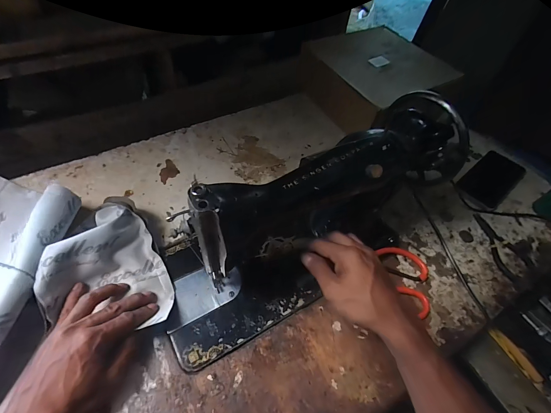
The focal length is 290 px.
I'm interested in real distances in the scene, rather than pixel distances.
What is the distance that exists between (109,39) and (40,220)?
1.171ft

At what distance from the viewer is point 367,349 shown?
378 mm

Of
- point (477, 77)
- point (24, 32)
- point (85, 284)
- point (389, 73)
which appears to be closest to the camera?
point (85, 284)

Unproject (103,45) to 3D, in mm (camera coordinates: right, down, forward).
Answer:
(-313, -293, 522)

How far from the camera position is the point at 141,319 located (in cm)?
34.5

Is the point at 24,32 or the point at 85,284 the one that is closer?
the point at 85,284

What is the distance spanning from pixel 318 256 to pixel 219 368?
7.23 inches

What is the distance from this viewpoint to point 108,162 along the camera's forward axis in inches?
20.78

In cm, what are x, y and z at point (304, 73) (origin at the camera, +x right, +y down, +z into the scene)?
(6.7, -30.0, 64.9)

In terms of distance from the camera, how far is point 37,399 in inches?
10.53

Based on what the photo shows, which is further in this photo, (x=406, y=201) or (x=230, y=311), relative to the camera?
(x=406, y=201)

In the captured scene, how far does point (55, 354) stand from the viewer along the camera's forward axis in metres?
0.284

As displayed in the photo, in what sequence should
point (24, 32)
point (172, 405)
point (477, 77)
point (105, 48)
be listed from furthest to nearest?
point (477, 77) > point (105, 48) > point (24, 32) > point (172, 405)

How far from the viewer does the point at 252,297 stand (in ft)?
1.329

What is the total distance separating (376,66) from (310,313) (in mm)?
515

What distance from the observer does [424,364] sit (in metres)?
0.280

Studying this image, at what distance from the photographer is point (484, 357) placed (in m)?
0.478

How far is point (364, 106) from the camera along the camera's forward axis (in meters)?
0.547

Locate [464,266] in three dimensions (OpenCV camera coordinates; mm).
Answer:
(302, 96, 458)

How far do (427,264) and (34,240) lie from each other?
55.4cm

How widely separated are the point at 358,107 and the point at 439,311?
382mm

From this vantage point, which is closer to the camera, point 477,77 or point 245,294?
point 245,294

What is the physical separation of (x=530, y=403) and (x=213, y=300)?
509 millimetres
